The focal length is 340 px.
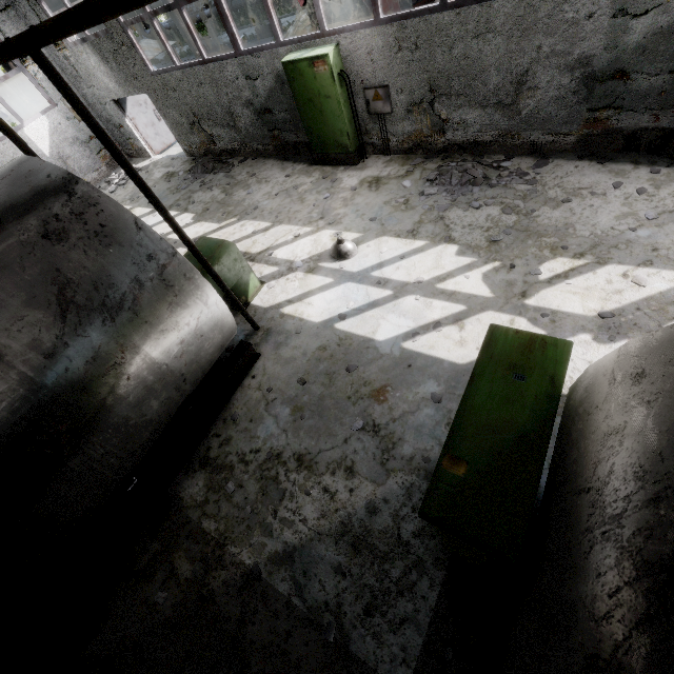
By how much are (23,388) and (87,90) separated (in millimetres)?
15048

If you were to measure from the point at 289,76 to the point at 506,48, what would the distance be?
4669 mm

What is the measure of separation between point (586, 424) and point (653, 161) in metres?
6.99

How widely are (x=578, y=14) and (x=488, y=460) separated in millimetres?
7342

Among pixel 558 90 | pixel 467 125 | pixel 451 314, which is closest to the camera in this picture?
pixel 451 314

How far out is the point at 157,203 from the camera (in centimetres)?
436

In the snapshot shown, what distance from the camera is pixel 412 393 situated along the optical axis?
4891 millimetres

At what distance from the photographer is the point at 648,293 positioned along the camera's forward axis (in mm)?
4727

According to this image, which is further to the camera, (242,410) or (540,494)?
(242,410)

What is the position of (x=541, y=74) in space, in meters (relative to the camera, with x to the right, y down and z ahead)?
(3.71, -4.75, 6.10)

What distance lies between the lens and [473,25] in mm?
6020

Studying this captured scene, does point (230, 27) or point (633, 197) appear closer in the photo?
point (633, 197)

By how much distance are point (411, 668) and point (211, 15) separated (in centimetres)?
4022

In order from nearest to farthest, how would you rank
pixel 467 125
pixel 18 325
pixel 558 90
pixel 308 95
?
pixel 18 325 → pixel 558 90 → pixel 467 125 → pixel 308 95

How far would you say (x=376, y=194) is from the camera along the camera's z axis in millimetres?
7988

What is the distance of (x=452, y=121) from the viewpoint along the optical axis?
294 inches

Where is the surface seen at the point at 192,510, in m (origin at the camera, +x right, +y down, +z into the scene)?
(-2.08, 2.49, 4.84)

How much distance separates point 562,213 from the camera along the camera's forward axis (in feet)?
19.7

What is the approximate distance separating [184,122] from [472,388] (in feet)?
44.6

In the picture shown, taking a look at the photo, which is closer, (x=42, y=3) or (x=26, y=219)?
(x=26, y=219)

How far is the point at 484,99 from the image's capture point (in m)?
6.83

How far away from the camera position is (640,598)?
1.20 metres

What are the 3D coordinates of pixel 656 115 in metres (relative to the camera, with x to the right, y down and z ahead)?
(5.51, -3.82, 5.81)
